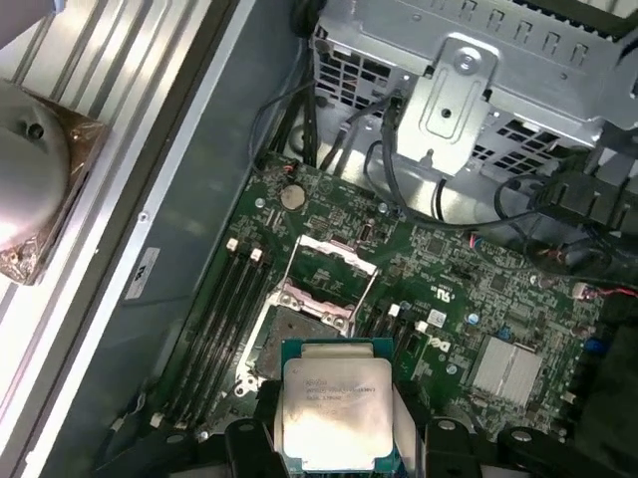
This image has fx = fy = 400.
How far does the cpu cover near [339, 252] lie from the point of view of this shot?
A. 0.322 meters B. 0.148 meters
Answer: A
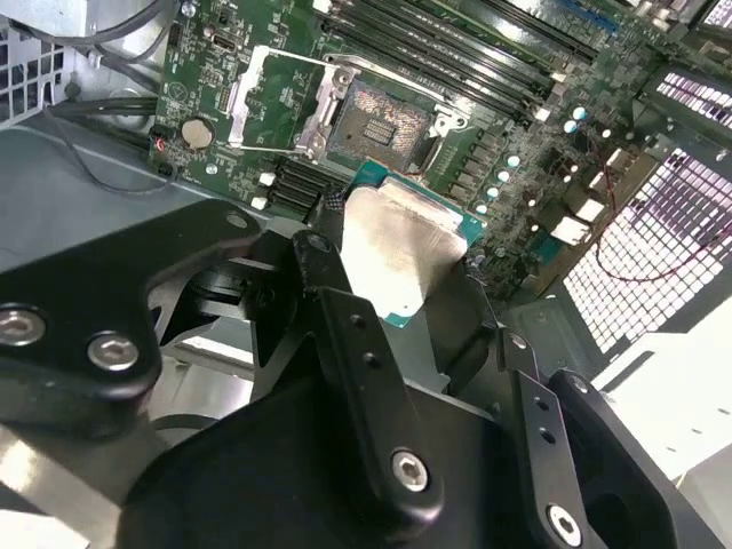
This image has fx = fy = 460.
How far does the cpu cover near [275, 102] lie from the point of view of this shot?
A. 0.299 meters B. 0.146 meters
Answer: A
